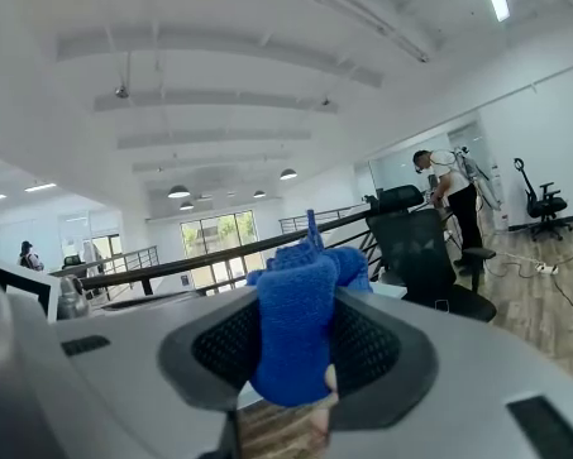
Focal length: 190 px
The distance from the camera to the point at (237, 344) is 0.080 metres.
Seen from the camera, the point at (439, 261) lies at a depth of 1.081 metres.
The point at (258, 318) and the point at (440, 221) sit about 1.508 metres from each other.
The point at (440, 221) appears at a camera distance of 1.118 metres.
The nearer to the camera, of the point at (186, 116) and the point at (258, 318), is the point at (258, 318).
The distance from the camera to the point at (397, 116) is 3.206 metres.
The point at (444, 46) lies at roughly 1.723 metres from the camera.
